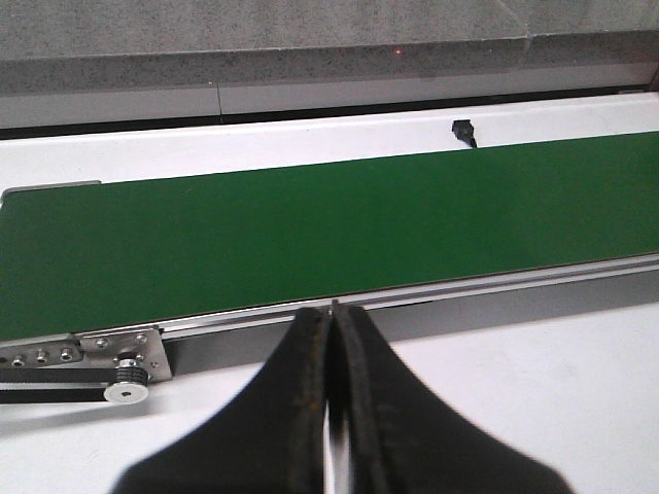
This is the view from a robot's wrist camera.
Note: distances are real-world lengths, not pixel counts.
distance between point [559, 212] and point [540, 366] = 5.0 in
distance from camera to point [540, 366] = 15.7 in
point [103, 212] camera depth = 16.0 in
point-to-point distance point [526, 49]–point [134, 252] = 20.0 in
